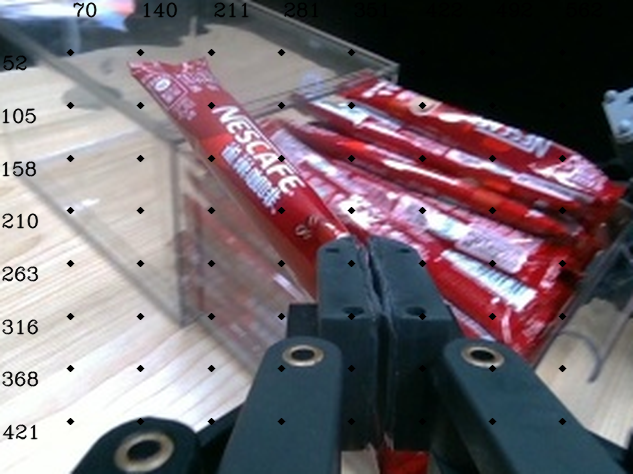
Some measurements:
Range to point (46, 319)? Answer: 24.5 centimeters
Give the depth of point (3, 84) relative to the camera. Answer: 28.3 centimeters
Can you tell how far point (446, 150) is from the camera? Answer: 22.1 centimeters
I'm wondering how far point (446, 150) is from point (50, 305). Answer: 21.2 centimeters
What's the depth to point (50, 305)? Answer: 25.2 centimeters
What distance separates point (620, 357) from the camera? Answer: 28.6 centimeters
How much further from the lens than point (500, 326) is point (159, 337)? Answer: 9.0 centimeters
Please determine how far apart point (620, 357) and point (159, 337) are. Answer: 26.3 centimeters
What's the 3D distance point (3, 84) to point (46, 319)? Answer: 14.2 centimeters
